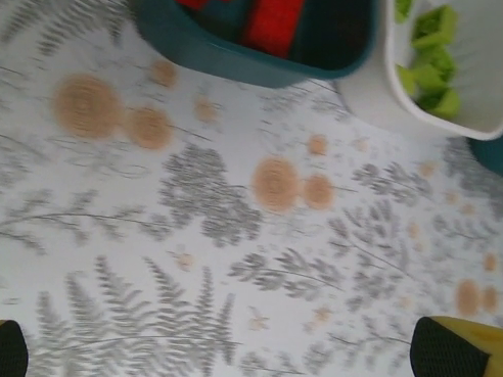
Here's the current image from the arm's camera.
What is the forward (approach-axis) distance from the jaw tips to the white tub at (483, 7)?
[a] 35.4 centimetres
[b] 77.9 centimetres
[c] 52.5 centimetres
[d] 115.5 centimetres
a
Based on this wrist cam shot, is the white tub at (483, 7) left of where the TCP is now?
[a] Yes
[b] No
b
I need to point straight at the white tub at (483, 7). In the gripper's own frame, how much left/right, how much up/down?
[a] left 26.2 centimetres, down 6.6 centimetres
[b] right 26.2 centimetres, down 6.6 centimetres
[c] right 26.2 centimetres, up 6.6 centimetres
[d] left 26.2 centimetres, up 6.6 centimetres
c
